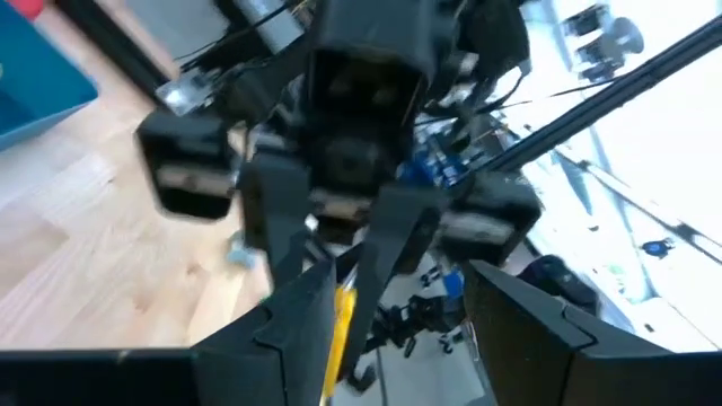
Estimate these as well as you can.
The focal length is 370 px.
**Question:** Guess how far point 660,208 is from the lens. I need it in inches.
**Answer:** 126.0 inches

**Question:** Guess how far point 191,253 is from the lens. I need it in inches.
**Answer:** 17.5 inches

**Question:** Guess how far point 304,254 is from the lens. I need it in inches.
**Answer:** 5.7 inches

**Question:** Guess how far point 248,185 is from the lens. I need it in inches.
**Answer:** 6.1 inches

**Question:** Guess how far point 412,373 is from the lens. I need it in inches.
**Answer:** 115.3 inches

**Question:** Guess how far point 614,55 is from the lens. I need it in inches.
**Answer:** 83.4 inches

